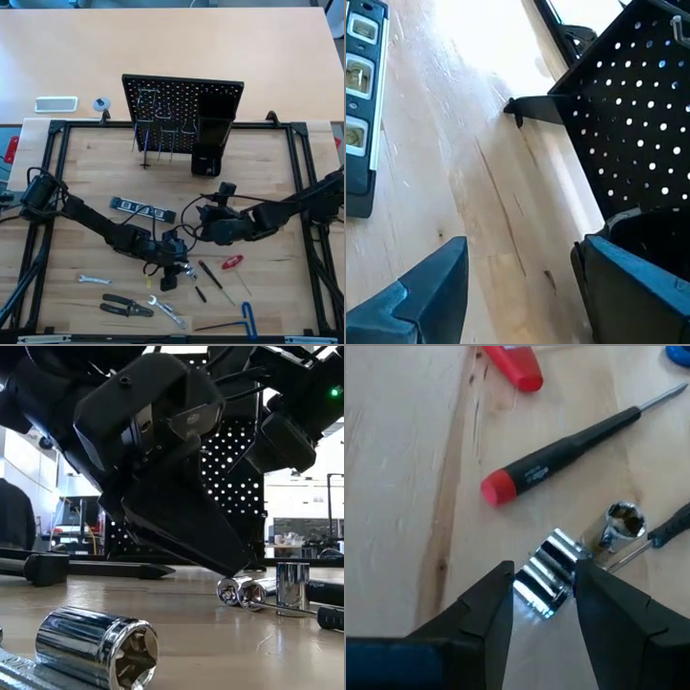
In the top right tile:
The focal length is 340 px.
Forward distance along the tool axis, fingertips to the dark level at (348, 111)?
14.8 cm

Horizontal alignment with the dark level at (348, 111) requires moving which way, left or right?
left

